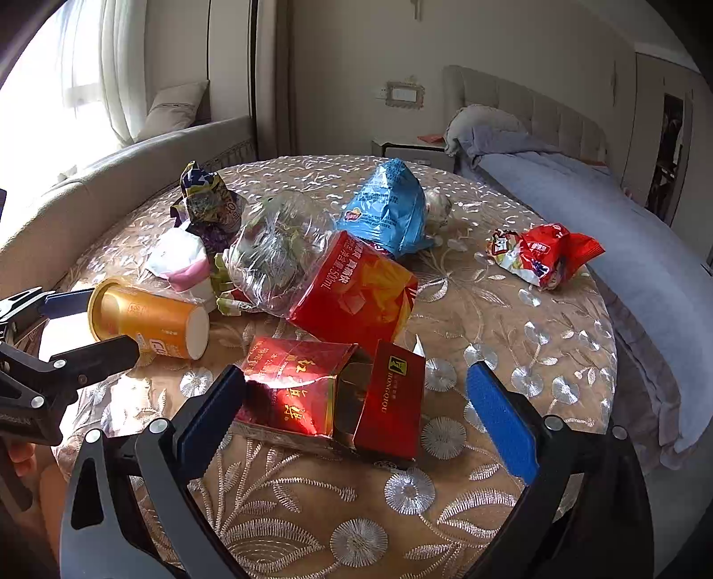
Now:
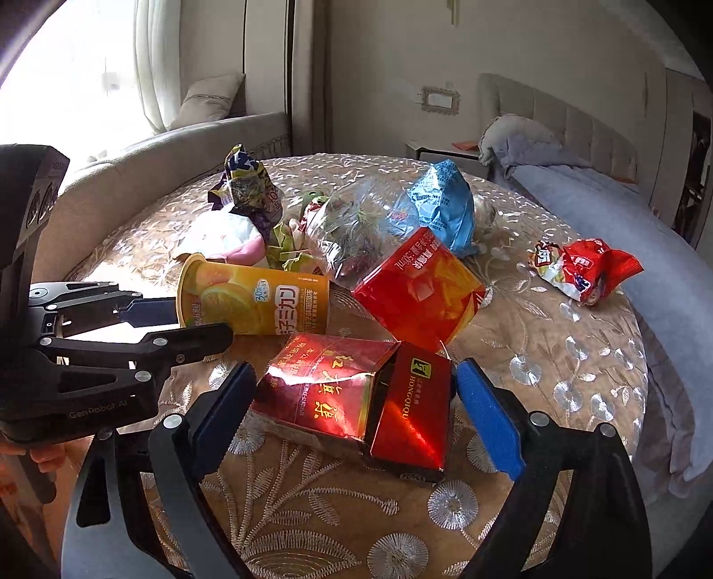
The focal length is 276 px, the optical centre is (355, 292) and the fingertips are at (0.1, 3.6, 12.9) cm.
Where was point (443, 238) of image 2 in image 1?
[392, 236]
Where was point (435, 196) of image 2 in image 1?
[384, 195]
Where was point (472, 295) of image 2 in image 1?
[405, 292]
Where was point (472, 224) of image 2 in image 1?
[422, 219]
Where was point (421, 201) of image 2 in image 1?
[371, 200]
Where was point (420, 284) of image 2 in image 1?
[350, 298]
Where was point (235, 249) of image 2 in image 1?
[181, 270]
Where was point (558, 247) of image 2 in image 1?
[516, 235]
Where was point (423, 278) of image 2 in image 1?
[352, 290]
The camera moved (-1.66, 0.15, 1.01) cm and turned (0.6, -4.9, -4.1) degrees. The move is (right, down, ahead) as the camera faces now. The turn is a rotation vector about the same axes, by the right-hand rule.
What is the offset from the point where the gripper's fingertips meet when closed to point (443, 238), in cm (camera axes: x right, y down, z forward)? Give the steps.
Match in image 1: (392, 236)
Lens distortion: too large to triangulate
Depth ≈ 20.7 cm
Right of the camera ≈ 6.9 cm
Down from the camera ≈ -4.2 cm
From the fingertips = (right, down, depth) − fingertips = (6.9, -4.2, 20.7) − (0.1, 3.6, 12.9) = (6.8, -7.8, 7.8) cm
Would the fingertips close on that exact spot? no
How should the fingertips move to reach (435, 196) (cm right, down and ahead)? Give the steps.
Match in image 1: (384, 195)
Lens distortion: too large to triangulate
Depth ≈ 20.9 cm
Right of the camera ≈ 6.5 cm
Down from the camera ≈ -7.9 cm
From the fingertips = (right, down, depth) − fingertips = (6.5, -7.9, 20.9) − (0.1, 3.6, 12.9) = (6.4, -11.5, 8.0) cm
Would the fingertips close on that exact spot? no
